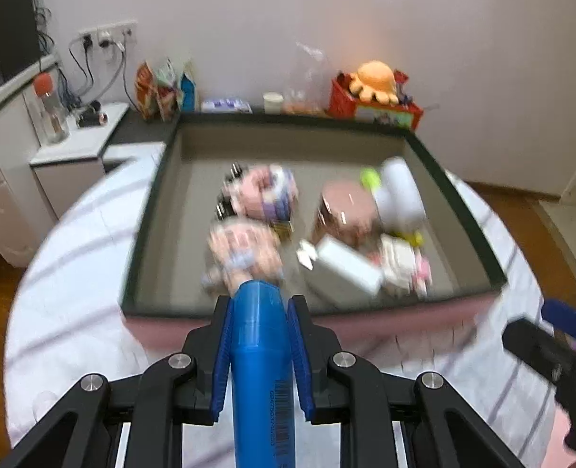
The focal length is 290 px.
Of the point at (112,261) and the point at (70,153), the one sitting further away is the point at (70,153).
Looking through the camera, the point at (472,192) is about thirty-six centimetres away.
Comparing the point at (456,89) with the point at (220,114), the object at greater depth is the point at (456,89).
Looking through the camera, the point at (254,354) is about ten centimetres away.
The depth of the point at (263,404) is nine centimetres.
